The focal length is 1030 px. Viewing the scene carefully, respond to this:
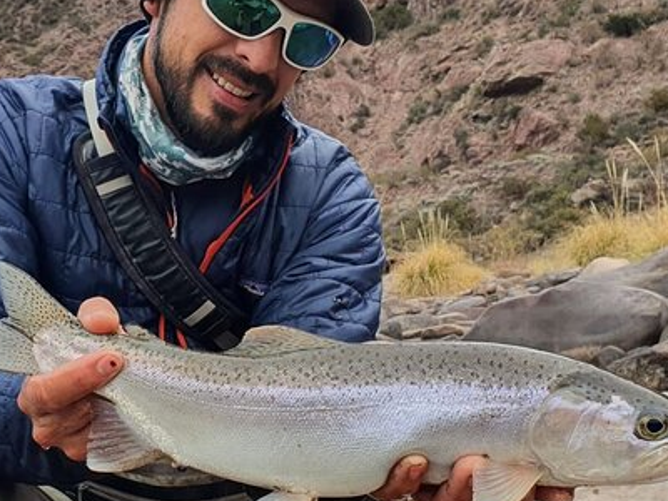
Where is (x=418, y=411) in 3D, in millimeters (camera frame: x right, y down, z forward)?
(188, 362, 2343)

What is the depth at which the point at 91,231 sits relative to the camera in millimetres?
2893

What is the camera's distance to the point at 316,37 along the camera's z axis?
3.06 metres

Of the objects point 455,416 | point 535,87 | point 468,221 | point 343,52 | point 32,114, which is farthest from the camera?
point 343,52

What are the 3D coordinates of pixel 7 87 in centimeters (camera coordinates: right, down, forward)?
(-97, -48, 299)

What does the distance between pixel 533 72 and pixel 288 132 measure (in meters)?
34.0

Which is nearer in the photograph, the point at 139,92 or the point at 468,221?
the point at 139,92

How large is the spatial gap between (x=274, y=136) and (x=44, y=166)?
2.36 ft

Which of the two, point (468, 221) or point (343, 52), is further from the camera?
point (343, 52)

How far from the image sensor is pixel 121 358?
2.33 metres

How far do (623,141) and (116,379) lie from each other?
1090 inches

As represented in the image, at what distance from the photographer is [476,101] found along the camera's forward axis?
37051 millimetres

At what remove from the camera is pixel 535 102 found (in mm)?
34506

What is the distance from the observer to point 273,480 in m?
2.35

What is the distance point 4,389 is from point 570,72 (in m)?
34.5

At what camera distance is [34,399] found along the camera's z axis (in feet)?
7.35

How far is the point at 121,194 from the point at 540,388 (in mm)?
1268

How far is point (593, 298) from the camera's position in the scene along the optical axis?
8674 millimetres

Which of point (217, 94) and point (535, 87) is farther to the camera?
point (535, 87)

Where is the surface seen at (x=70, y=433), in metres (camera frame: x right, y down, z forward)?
(-0.61, 0.42, 2.34)

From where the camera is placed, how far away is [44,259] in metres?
2.89

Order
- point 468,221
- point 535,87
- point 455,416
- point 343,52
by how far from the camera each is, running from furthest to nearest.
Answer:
point 343,52
point 535,87
point 468,221
point 455,416

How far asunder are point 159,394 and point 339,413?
1.37 ft
